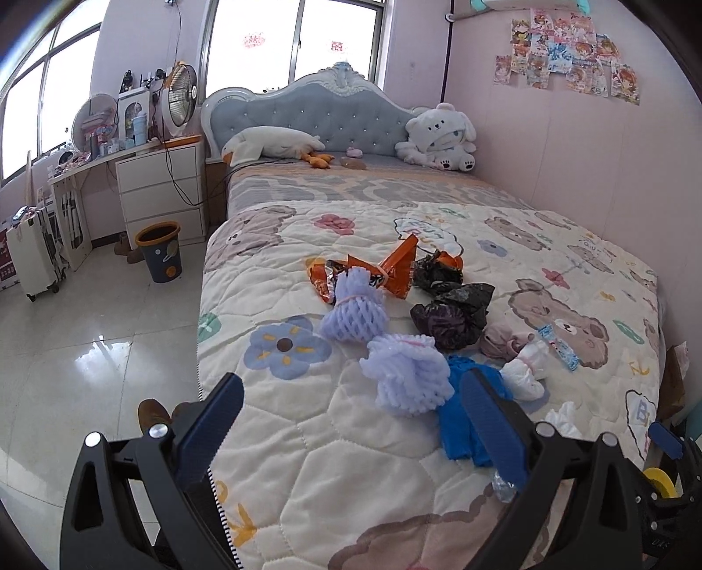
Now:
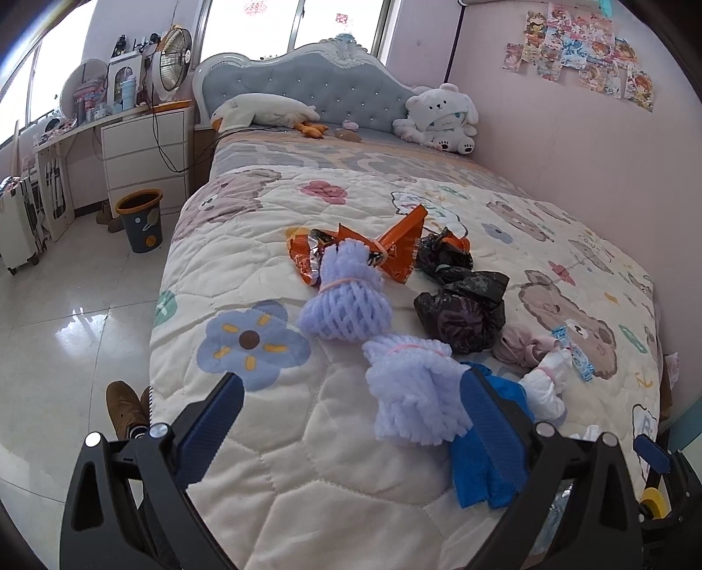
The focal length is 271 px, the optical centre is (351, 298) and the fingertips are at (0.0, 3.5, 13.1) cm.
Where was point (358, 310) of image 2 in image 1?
[361, 317]
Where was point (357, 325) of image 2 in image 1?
[362, 328]
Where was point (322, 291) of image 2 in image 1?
[336, 306]
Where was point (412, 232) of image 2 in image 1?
[408, 256]
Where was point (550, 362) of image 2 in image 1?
[527, 352]
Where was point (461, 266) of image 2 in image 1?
[451, 281]
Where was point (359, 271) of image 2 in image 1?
[362, 289]
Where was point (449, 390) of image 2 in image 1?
[429, 371]
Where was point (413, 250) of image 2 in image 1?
[410, 271]
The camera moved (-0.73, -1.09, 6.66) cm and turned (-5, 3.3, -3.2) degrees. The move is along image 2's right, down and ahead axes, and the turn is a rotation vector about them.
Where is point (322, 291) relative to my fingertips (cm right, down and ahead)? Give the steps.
Same point in image 1: (336, 306)
Lens distortion: small
Without the rotation = (336, 306) rotated by (5, -3.3, 3.2) degrees = (320, 281)
Disparity in y = 281 − 291 = -10 px
Pixels from centre = 281 − 298 = -17 px
Depth = (focal length × move down − pixels from centre × move ahead) / disparity = (271 × (-1.09) − (-17) × 6.66) / (-10) = (-295.39 − (-113.22)) / (-10) = -182.17 / (-10) = 18.2 cm
Right of the camera = (x − centre x) × depth / focal length = (322 − 351) × 18.2 / 271 = -1.9 cm
Down from the camera = (y − centre y) × depth / focal length = (291 − 298) × 18.2 / 271 = -0.5 cm
Offset = (right, down, depth) − fingertips = (-1.9, -0.5, 18.2) − (0.0, 3.5, 13.1) = (-1.9, -4.0, 5.1) cm
Between the fingers? no
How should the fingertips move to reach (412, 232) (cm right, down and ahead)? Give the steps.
Same point in image 1: (408, 256)
Lens distortion: too large to triangulate
Depth ≈ 25.6 cm
Right of the camera ≈ 6.0 cm
Down from the camera ≈ -6.5 cm
Offset = (right, down, depth) − fingertips = (6.0, -6.5, 25.6) − (0.0, 3.5, 13.1) = (6.0, -10.0, 12.5) cm
Between the fingers? no
